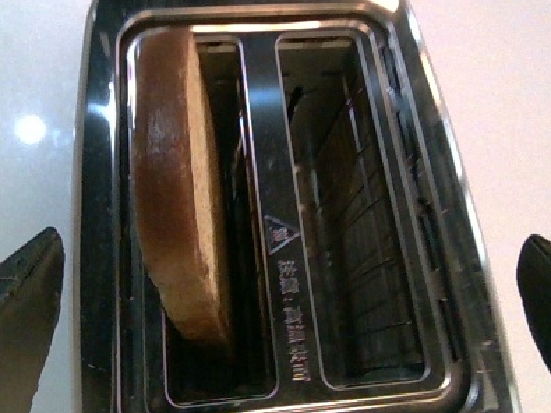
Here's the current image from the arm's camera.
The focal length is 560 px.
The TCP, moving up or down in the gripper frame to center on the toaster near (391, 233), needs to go 0.081 m down.
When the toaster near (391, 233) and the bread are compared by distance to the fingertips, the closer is the bread.
